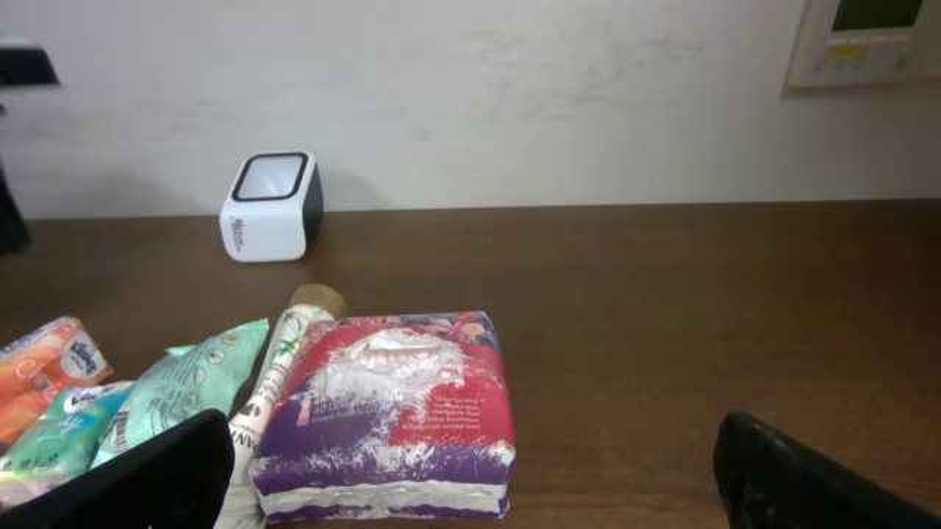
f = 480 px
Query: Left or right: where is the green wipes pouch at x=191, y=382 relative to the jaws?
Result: left
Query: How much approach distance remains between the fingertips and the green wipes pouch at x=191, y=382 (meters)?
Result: 0.164 m
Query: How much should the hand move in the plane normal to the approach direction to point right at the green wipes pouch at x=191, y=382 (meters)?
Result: 0.171 m left and 0.119 m down
